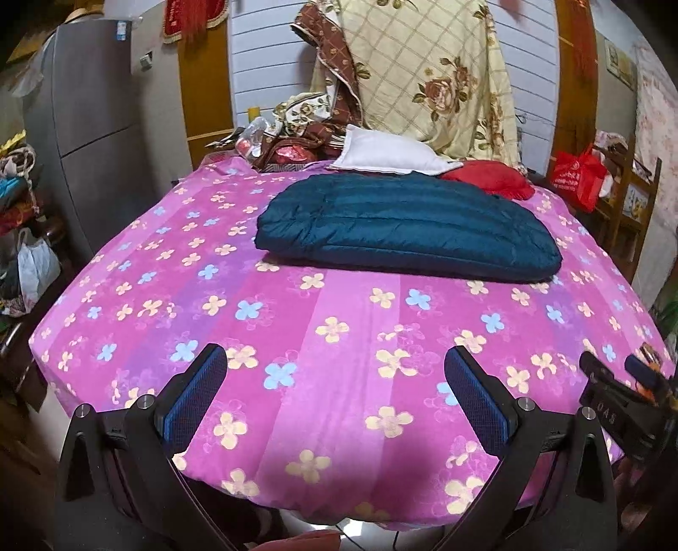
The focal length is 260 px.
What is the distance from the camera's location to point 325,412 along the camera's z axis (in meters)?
0.238

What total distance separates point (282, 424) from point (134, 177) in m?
1.625

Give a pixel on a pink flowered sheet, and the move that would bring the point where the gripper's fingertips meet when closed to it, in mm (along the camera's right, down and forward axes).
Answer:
[339, 339], offset (5, 41, 182)

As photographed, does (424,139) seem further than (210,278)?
Yes

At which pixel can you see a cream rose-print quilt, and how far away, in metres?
(437, 72), 0.793 metres

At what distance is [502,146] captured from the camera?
0.827 m

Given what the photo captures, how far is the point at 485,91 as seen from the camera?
766 millimetres

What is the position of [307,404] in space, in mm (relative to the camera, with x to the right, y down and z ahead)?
(-29, 130, 245)

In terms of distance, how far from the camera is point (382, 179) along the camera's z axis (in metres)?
0.500

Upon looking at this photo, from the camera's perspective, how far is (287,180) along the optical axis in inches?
30.80

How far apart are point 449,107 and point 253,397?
120.5 centimetres

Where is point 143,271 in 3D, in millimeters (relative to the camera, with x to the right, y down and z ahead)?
(-388, -12, 423)

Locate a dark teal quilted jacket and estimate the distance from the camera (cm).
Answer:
(407, 225), 38.3 cm

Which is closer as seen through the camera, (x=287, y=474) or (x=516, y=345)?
(x=287, y=474)

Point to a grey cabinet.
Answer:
(98, 140)

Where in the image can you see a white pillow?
[390, 155]

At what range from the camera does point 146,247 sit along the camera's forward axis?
1.627 feet

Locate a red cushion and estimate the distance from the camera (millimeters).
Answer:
(492, 180), 684 millimeters

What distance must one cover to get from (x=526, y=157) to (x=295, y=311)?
4.894 feet

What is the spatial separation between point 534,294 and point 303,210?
42.5 cm

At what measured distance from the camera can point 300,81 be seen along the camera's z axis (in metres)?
1.015

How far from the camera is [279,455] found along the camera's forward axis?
0.200m

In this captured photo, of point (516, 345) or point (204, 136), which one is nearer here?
point (516, 345)
